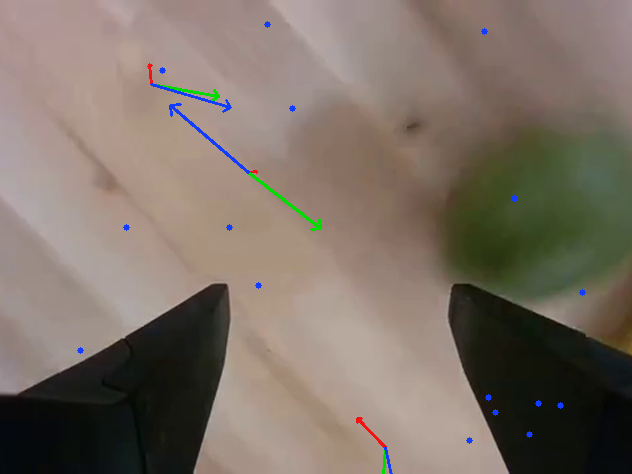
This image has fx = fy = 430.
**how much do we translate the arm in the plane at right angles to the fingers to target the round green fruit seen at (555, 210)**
right: 7.2cm, up: 1.3cm

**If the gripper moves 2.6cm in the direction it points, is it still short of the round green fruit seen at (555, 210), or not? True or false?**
true

